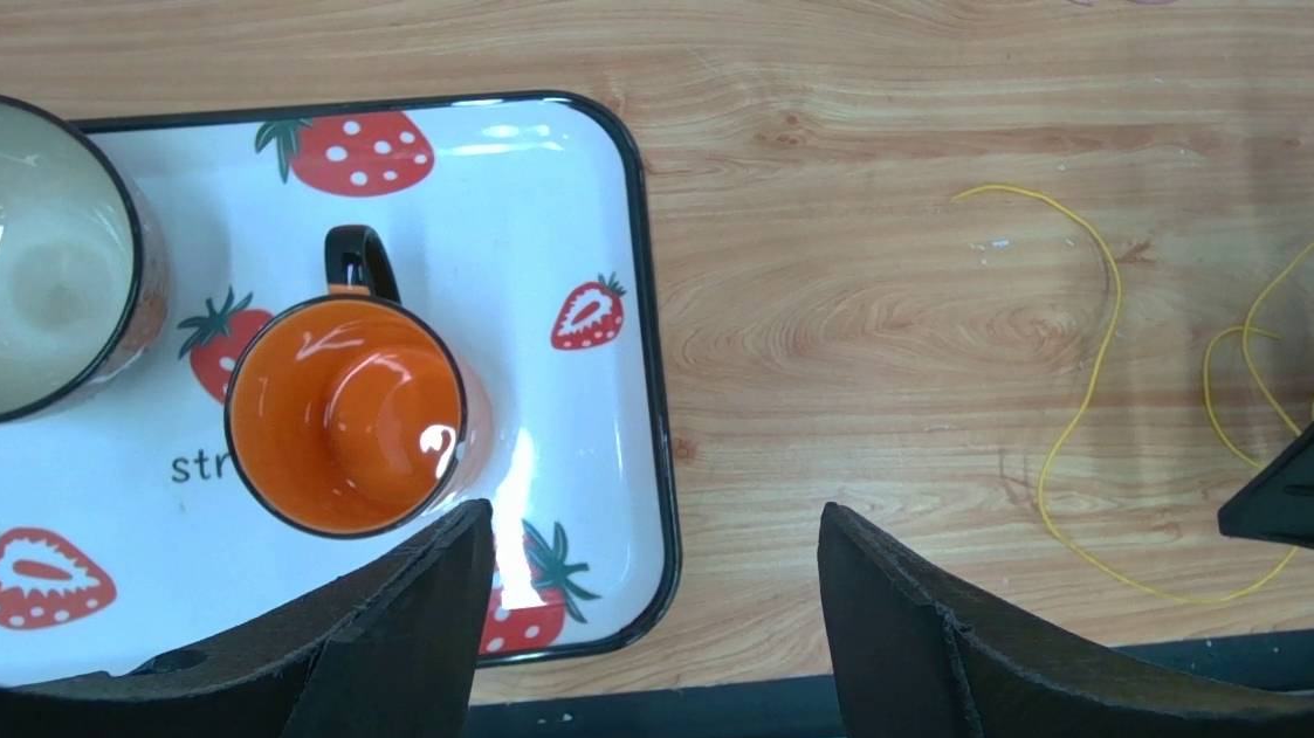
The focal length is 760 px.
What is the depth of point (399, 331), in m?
0.31
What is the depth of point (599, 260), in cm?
37.1
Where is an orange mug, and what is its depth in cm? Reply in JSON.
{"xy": [350, 413], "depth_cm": 35.4}
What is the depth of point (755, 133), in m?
0.39
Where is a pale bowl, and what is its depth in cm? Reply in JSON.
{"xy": [6, 255], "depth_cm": 33.4}
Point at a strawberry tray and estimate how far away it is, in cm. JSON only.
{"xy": [604, 211], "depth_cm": 37.1}
